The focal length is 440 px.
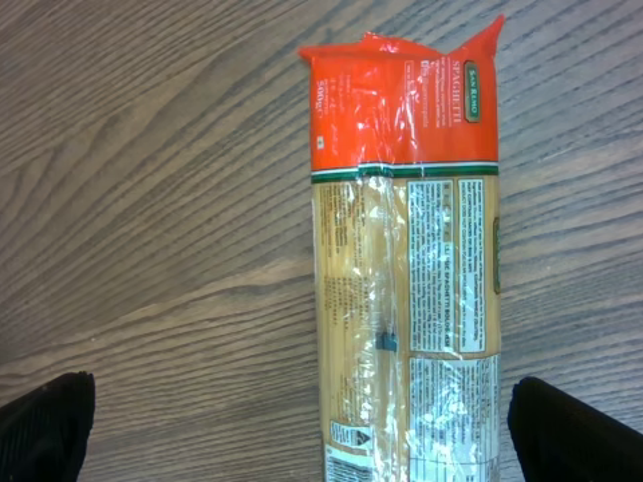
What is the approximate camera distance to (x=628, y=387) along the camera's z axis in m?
0.201

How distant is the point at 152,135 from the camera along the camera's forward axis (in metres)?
0.258

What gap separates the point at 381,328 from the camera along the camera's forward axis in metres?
0.194

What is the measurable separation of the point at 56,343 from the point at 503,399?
0.925ft

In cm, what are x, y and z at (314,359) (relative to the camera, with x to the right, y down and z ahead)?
(-0.4, 6.6, 24.1)

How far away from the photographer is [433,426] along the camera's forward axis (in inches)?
7.65

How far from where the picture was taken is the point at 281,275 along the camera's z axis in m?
0.242

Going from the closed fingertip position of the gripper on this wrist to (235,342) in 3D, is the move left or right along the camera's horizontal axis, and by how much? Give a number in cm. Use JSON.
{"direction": "left", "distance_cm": 4.7}

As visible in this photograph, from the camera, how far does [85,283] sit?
28.1 centimetres

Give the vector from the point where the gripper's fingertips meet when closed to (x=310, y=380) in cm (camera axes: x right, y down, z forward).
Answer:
(-0.3, 4.4, 14.8)

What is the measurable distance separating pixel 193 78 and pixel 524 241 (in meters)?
0.198

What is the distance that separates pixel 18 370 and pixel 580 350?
0.356 meters

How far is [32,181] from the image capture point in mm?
286

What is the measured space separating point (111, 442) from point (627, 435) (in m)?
0.306

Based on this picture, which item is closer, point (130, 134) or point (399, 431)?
point (399, 431)

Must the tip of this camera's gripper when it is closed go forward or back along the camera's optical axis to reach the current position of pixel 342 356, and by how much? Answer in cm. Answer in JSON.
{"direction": "forward", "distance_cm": 11.1}

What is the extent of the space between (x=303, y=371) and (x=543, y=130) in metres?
0.172

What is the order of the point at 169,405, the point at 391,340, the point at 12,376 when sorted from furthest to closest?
the point at 12,376
the point at 169,405
the point at 391,340

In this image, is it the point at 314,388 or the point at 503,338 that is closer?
the point at 503,338

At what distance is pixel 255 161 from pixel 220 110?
3.6cm

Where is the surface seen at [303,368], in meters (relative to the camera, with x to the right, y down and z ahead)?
(-0.010, 0.072, 0.244)

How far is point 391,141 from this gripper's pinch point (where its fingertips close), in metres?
0.122

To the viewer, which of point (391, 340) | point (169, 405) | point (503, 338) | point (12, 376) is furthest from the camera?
point (12, 376)

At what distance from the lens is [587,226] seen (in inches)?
7.90

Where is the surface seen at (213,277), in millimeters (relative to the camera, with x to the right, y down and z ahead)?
(-64, 22, 254)

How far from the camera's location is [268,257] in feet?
0.799

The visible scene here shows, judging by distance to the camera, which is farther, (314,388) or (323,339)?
(314,388)
